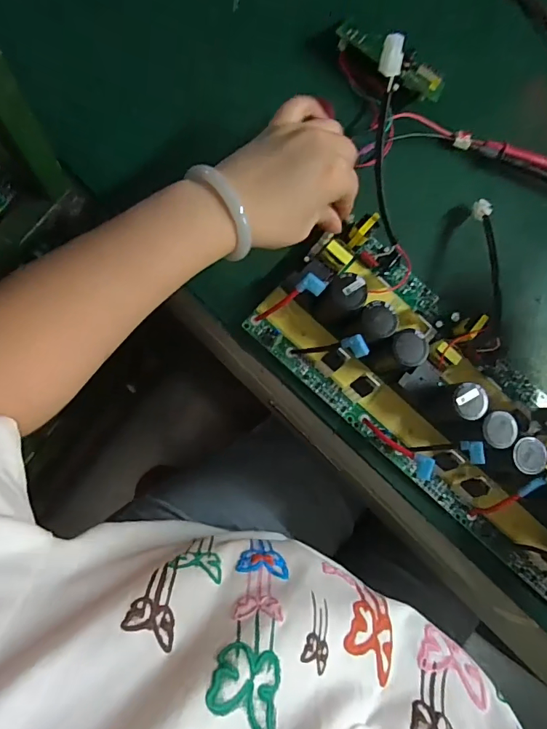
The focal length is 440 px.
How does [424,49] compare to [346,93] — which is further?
[424,49]

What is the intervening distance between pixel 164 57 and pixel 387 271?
0.894 ft

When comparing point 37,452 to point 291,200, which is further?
point 37,452

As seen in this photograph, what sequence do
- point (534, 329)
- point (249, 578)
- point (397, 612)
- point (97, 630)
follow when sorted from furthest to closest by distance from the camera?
point (534, 329), point (397, 612), point (249, 578), point (97, 630)

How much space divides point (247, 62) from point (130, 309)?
0.967ft

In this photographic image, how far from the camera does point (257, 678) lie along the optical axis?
186mm

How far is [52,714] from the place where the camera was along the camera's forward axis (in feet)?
0.493

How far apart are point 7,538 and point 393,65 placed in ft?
1.143

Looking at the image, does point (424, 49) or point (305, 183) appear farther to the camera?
point (424, 49)

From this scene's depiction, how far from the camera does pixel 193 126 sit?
40.7cm

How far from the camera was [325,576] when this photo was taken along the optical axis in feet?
0.860

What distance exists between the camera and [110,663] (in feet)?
0.564

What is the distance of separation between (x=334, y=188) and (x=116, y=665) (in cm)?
28.2

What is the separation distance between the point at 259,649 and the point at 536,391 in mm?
329

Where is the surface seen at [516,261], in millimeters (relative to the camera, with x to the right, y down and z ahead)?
(224, -95, 410)

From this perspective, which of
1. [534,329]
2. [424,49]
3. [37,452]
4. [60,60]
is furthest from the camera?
[37,452]

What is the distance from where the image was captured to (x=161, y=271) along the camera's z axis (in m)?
0.271

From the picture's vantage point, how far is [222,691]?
172 millimetres

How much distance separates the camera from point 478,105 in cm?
48.1

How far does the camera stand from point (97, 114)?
36.5cm

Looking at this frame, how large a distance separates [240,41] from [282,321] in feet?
0.890

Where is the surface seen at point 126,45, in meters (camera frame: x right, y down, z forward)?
(-0.125, -0.271, 0.378)

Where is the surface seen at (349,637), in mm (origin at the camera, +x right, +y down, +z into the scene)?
(40, 142, 232)
